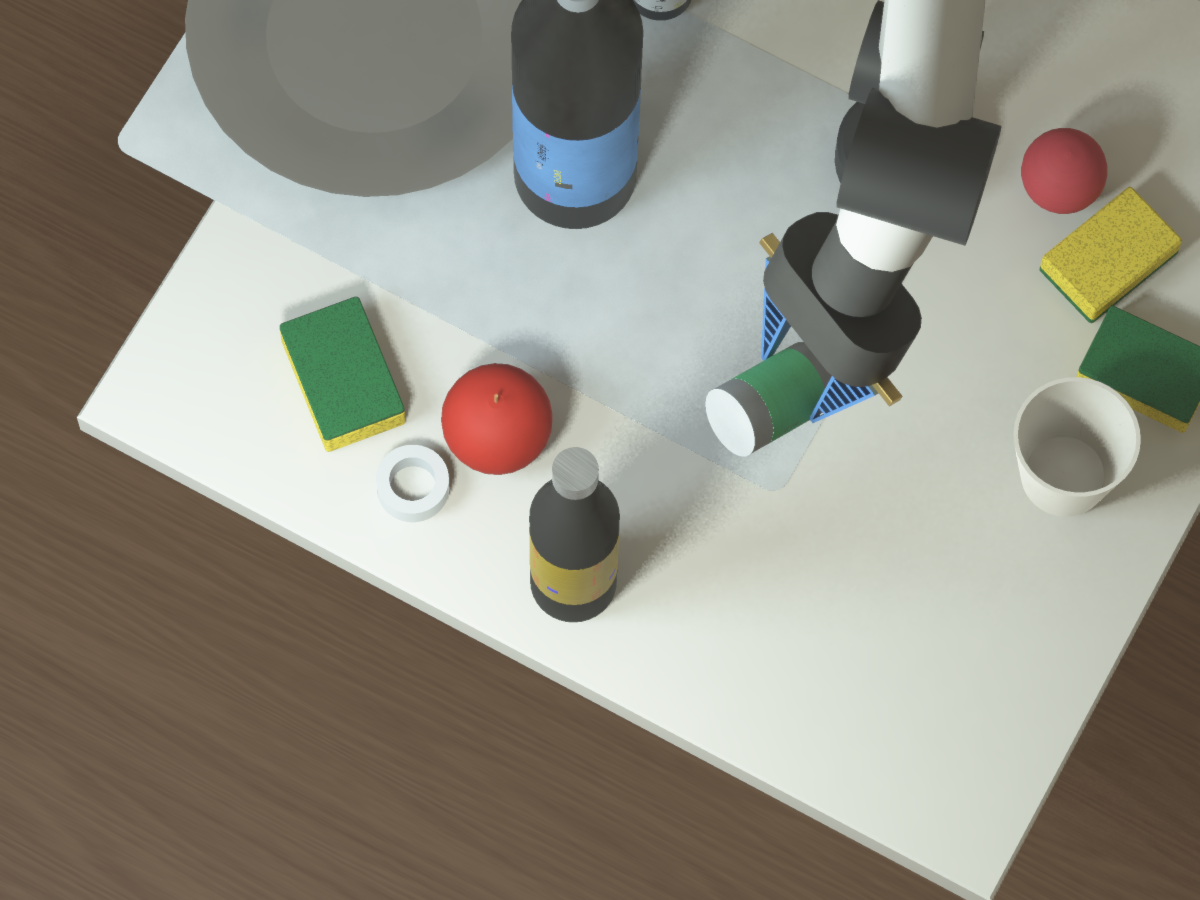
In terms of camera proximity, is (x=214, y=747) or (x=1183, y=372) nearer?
(x=1183, y=372)

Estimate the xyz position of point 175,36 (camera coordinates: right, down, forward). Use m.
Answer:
(-0.385, -0.375, 3.975)

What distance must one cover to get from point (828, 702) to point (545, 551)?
244mm

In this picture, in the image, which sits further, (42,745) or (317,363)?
(42,745)

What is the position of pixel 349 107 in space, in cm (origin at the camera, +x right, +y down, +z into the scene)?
(-17.9, -24.5, 314.1)

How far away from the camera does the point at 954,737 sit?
117.80 inches

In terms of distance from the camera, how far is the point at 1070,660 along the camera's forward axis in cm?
301.2

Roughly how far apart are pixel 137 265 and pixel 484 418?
97.5cm

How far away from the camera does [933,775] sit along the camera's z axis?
2.98 m

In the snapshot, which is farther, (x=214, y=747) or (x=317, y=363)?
(x=214, y=747)

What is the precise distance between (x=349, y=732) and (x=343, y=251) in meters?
0.75

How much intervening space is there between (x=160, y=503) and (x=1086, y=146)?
1070 millimetres

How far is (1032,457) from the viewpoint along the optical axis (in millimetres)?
3057

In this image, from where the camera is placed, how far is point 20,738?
12.303 ft

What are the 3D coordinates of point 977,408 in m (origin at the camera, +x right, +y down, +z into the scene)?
(0.265, -0.029, 3.074)

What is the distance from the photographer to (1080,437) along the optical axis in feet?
10.04

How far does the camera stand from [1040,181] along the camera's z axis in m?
3.08

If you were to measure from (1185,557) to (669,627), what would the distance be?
92.5 cm

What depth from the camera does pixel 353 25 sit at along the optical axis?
3.16 metres

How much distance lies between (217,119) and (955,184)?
846mm

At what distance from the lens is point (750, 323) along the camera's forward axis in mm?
3093
